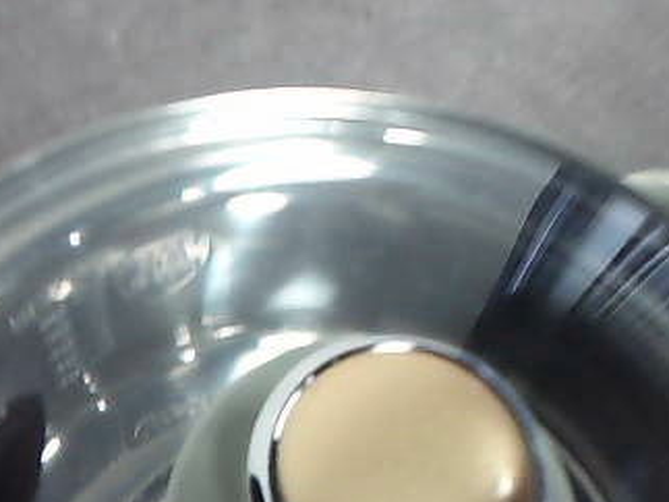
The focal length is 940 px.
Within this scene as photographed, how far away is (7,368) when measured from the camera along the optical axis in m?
0.23

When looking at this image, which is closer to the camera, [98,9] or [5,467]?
[5,467]

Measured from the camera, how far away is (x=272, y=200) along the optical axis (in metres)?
0.25

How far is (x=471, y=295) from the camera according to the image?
262 millimetres

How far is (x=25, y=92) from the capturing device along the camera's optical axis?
1.371 ft

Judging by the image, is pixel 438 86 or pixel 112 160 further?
pixel 438 86

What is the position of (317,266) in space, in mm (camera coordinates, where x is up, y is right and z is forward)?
(-4, -5, 257)

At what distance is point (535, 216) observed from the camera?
0.26m

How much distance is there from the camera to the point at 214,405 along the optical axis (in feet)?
0.56

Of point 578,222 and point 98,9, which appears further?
point 98,9

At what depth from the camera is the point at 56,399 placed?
24.0cm

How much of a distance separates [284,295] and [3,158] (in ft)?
0.64

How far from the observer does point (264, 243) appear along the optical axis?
251mm

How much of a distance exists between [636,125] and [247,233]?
0.865 ft

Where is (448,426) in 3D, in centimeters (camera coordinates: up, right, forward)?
(-2.8, 1.8, 15.1)

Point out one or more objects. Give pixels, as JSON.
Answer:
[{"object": "chrome ring", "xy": [404, 484]}]

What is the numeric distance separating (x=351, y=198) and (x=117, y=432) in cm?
8.7
